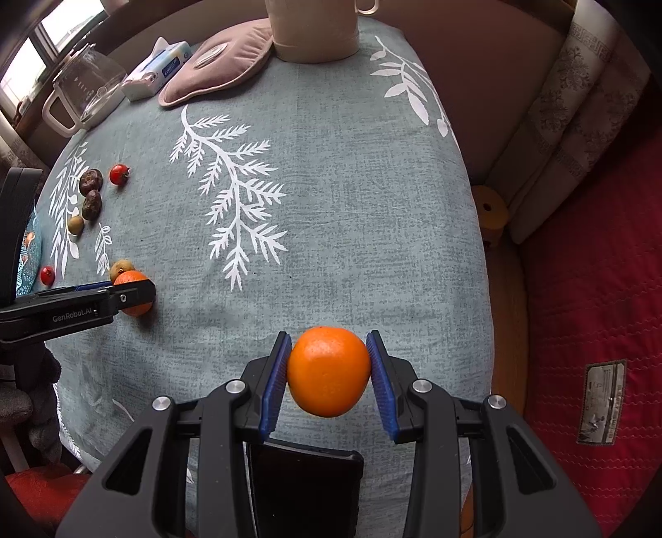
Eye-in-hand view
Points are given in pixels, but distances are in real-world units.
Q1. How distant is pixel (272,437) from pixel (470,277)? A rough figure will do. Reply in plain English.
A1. Going straight from pixel (470,277) to pixel (272,437) covers 18 cm.

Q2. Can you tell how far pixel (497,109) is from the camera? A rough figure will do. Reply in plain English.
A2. Pixel (497,109) is at a depth of 54 cm.

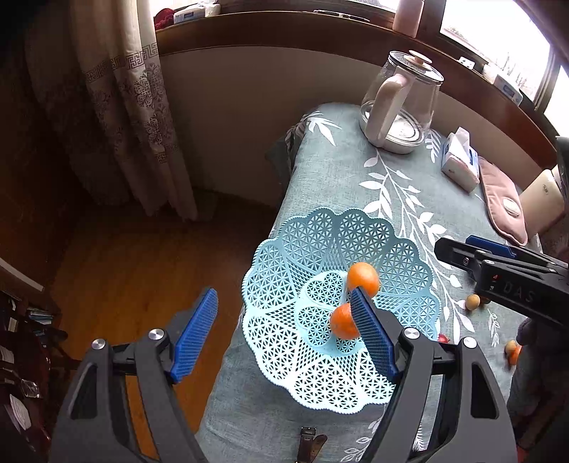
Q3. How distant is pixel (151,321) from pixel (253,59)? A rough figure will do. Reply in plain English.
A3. Going straight from pixel (253,59) to pixel (151,321) covers 112 cm.

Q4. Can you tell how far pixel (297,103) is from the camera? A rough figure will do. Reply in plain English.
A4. Pixel (297,103) is at a depth of 58 cm.

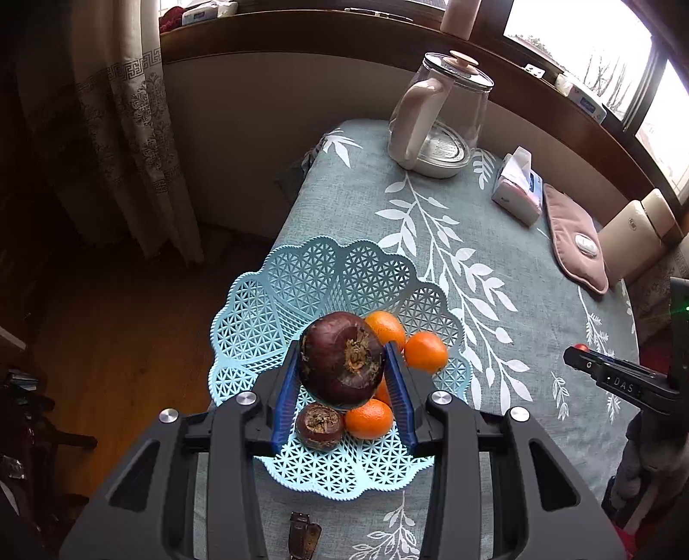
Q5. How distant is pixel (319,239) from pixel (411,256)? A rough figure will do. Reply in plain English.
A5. Going straight from pixel (411,256) to pixel (319,239) covers 13 cm.

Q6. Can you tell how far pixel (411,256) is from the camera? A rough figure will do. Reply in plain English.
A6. Pixel (411,256) is at a depth of 31 cm.

